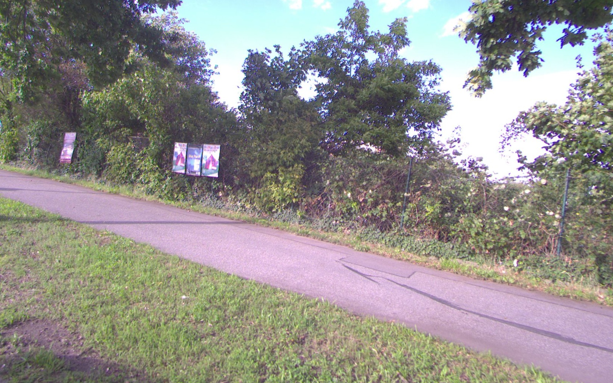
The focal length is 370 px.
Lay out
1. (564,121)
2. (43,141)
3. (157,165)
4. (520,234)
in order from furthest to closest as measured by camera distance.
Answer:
(43,141) > (157,165) > (564,121) > (520,234)

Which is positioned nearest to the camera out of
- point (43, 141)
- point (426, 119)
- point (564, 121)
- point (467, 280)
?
point (467, 280)

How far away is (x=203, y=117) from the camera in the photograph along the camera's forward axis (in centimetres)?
1060

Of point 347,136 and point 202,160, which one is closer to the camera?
point 347,136

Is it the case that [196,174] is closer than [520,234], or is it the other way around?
[520,234]

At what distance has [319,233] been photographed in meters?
8.12

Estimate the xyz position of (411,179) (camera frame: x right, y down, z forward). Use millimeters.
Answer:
(2168, -240, 7624)

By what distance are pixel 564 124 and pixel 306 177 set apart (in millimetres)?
5941

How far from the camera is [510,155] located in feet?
29.0

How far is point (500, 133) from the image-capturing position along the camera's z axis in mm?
8794

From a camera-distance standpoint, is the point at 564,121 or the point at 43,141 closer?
the point at 564,121

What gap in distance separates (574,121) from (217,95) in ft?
34.9

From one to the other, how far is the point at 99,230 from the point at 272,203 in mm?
3885

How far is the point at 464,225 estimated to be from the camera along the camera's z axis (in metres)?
6.81

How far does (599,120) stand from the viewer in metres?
7.06

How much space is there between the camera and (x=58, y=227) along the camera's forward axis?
615 cm

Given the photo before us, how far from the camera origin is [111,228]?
6.76 m

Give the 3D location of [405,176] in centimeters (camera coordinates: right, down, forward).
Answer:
(208, -31, 780)

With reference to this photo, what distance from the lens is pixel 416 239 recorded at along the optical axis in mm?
7307

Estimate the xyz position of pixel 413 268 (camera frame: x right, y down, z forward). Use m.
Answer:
(1.84, 1.28, 6.37)

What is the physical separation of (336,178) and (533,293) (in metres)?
4.28

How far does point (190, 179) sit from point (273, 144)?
9.50 feet

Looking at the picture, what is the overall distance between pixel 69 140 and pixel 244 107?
862cm
